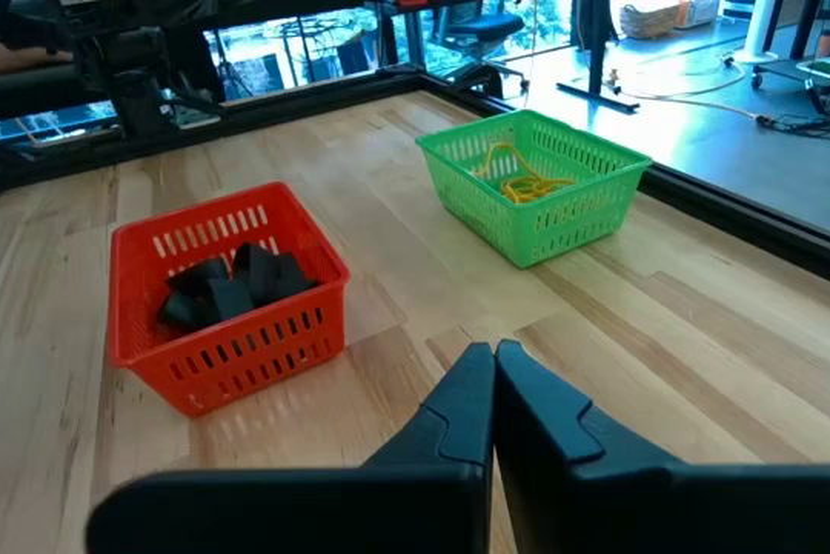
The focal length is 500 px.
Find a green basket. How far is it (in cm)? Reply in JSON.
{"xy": [537, 230], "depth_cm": 31.5}
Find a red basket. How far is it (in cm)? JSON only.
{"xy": [205, 368], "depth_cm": 23.9}
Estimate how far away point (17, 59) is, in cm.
77.9
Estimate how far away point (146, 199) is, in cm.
50.0
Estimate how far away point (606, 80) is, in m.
3.404
